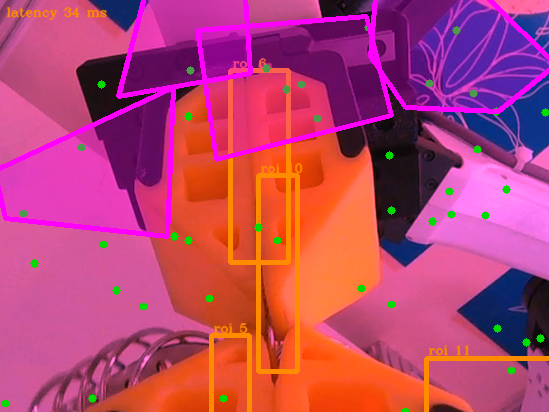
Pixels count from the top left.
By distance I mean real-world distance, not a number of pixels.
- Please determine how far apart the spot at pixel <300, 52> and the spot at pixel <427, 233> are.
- 6.6 inches
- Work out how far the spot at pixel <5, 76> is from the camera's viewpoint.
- 25.1 inches
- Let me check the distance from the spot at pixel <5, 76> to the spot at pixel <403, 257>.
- 24.7 inches
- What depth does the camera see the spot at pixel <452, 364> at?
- 34.1 inches
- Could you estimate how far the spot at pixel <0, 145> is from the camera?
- 19.5 inches
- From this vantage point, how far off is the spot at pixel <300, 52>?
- 5.0 inches
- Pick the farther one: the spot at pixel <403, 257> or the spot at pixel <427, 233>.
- the spot at pixel <403, 257>
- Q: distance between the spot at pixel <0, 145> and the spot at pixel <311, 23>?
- 17.9 inches
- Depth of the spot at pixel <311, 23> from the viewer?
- 5.8 inches
